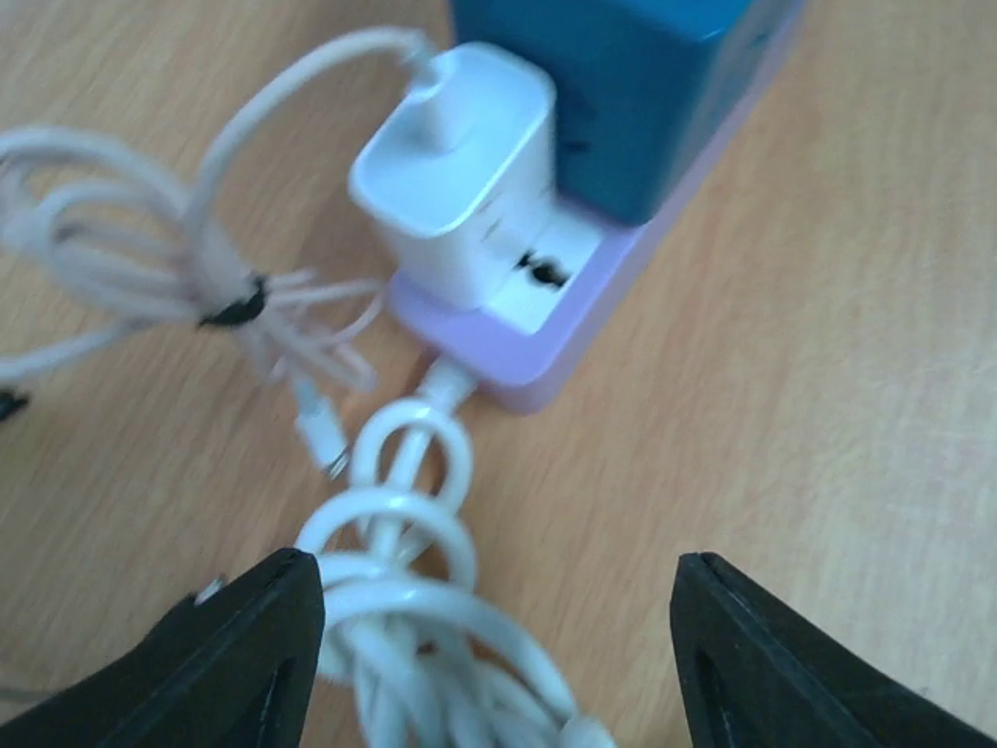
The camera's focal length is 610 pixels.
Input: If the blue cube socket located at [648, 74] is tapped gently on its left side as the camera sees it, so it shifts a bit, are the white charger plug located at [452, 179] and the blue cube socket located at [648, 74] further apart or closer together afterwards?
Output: further apart
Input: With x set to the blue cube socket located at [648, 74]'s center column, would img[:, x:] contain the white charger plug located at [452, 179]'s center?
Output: no
